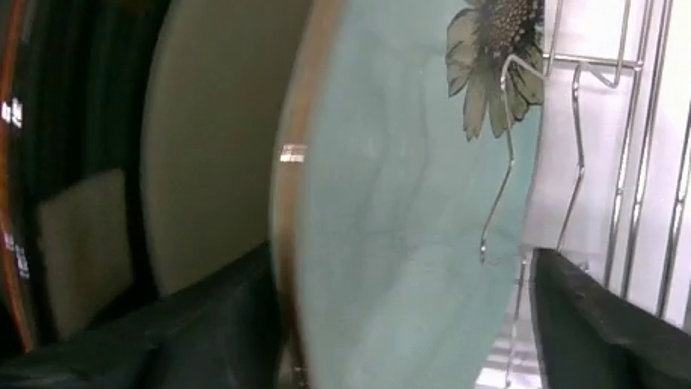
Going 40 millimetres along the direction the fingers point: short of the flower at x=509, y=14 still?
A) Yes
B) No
A)
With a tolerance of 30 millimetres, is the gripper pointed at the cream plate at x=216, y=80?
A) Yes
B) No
B)
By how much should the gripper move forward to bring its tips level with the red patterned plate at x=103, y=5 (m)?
0.011 metres.
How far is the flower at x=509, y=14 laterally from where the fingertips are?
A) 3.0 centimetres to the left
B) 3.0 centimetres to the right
B)
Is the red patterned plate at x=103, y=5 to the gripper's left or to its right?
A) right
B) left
B)
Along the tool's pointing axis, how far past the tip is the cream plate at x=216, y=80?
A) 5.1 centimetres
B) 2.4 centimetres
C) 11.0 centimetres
B)
